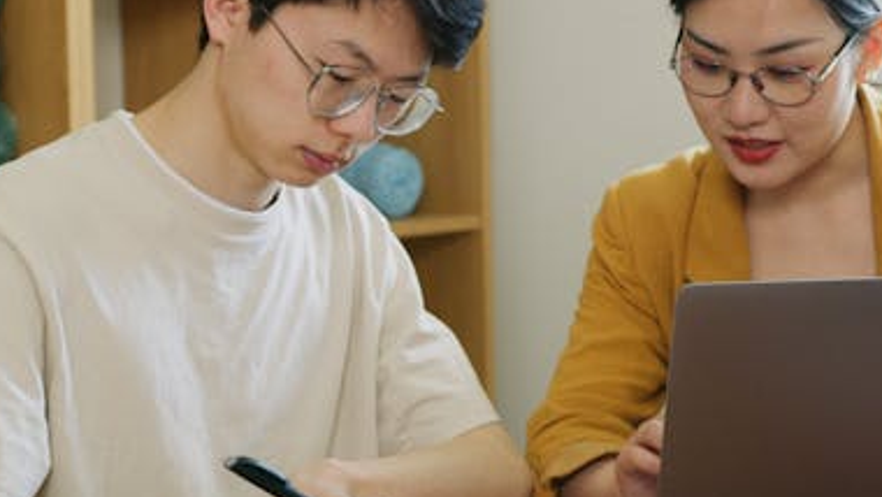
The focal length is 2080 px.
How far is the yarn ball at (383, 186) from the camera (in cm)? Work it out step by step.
Edges: (360, 153), (418, 205)
Actual span ~ 12.2 cm
Span in pixels = sqrt((418 - 360)**2 + (205 - 153)**2) = 78 px
Distance = focal length * actual span / span in pixels = 2080 * 12.2 / 78 = 325.3 cm
